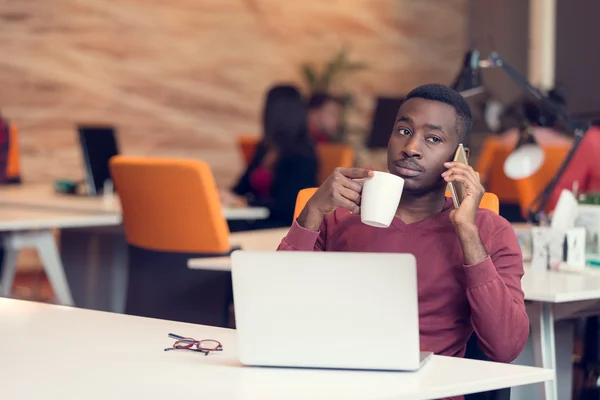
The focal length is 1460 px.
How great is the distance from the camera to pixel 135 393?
2.07m

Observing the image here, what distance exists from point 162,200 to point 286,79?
25.2 feet

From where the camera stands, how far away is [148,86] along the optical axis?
11775 mm

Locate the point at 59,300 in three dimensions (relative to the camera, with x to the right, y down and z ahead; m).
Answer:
(-1.13, 0.47, 6.87)

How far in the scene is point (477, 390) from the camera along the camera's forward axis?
2.14 meters

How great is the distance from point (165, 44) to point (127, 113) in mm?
674

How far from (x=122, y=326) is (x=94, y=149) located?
4650 mm

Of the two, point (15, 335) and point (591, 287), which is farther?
point (591, 287)

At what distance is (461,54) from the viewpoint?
46.9ft

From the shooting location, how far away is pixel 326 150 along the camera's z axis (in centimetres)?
838

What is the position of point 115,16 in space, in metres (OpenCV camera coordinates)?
(-1.45, -1.44, 11.49)

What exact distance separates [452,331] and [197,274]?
2.47 m

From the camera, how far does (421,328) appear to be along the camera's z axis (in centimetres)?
288

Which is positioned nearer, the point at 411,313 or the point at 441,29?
the point at 411,313

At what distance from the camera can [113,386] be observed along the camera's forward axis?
2128mm

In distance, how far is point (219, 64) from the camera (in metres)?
12.3

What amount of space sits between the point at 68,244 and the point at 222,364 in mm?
5075

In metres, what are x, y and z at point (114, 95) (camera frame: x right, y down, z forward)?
(-1.46, -0.82, 11.53)

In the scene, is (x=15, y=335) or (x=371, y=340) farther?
(x=15, y=335)

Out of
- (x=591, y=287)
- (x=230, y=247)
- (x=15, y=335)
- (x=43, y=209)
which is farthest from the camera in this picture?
(x=43, y=209)

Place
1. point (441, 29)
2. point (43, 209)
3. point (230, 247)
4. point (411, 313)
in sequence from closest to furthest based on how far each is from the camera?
point (411, 313) < point (230, 247) < point (43, 209) < point (441, 29)

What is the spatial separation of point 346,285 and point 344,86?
11.1m

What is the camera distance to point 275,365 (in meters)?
2.29
